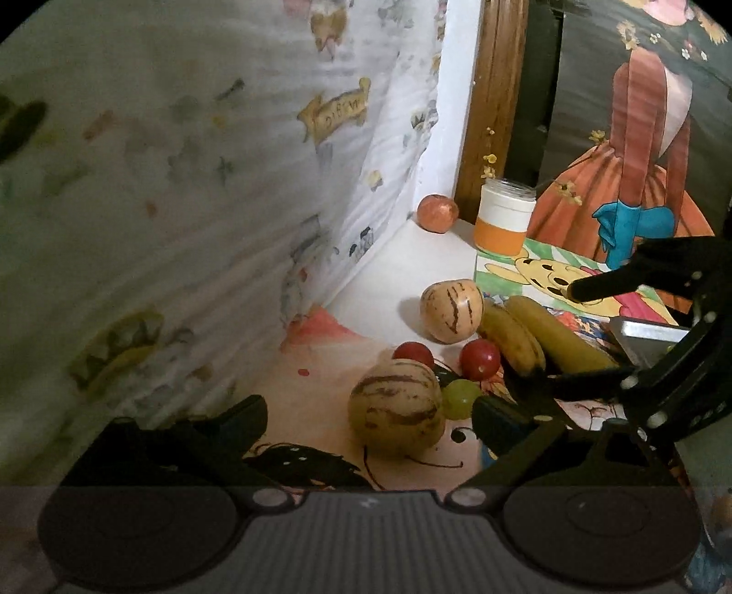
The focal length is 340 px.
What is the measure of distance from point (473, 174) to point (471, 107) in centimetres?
11.8

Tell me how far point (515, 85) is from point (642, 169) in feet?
1.418

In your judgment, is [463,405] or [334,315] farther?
[334,315]

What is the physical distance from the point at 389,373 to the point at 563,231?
29.52 inches

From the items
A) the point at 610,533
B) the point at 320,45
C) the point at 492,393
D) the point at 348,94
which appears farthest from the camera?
the point at 492,393

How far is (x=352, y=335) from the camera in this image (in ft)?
0.843

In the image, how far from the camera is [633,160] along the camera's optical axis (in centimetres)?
55.3

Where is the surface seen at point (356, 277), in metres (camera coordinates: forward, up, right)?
(0.342, 0.039, -0.012)

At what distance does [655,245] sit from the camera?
0.171 meters

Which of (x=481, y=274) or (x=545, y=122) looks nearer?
(x=481, y=274)

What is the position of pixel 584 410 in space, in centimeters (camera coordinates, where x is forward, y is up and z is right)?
(21.6, -7.3, 16.6)

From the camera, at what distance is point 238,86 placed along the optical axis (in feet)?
0.251

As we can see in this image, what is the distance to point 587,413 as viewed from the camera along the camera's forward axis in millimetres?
213

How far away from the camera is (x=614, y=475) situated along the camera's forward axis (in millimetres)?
55

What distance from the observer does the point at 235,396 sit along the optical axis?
139 millimetres

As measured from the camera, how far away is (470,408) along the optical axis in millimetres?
197

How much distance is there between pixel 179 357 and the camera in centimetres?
9.1

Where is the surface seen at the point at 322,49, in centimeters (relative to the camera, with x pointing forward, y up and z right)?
(10.5, 10.8, -1.9)

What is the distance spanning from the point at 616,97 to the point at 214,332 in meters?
0.889

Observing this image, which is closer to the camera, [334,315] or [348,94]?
[348,94]

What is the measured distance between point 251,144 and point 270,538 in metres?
0.105

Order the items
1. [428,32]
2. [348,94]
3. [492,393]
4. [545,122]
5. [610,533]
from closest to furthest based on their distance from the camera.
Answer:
1. [610,533]
2. [348,94]
3. [492,393]
4. [428,32]
5. [545,122]

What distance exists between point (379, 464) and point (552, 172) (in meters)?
0.754
